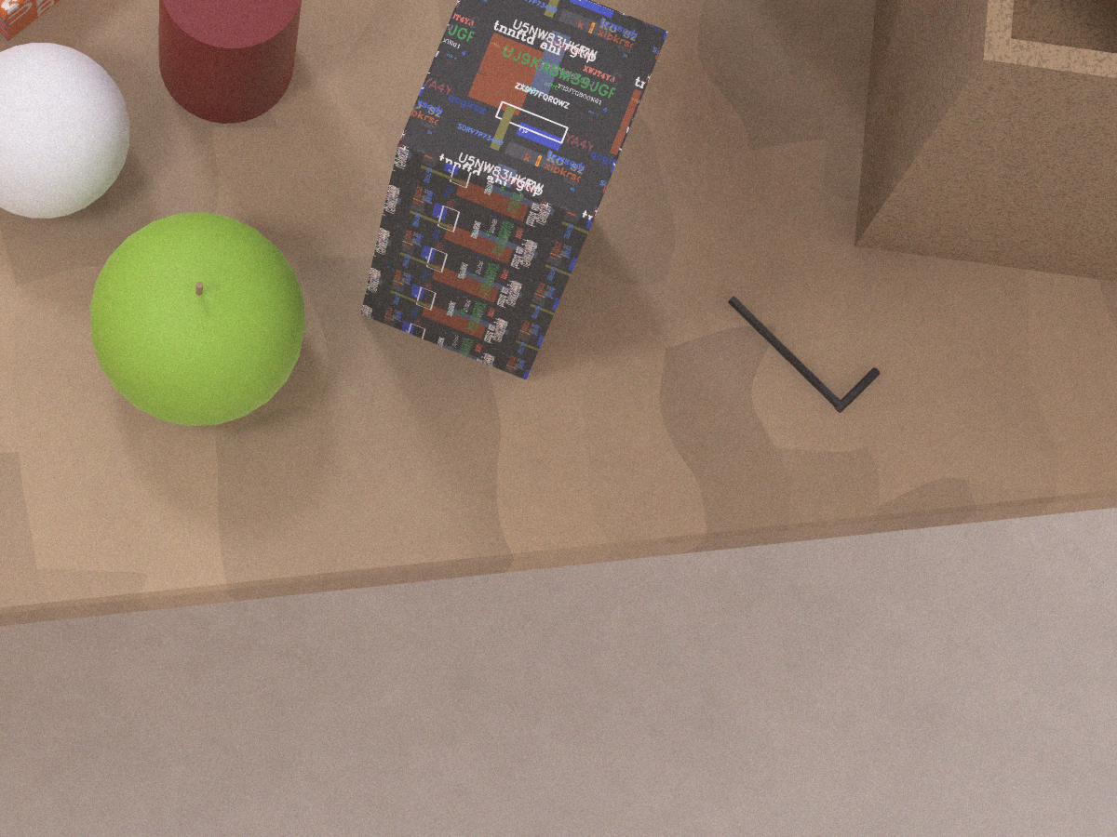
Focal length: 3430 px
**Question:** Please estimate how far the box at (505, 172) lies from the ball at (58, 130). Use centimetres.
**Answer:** Approx. 22 cm

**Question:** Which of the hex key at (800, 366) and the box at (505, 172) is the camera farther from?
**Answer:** The hex key

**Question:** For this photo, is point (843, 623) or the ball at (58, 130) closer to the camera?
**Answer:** The ball at (58, 130)

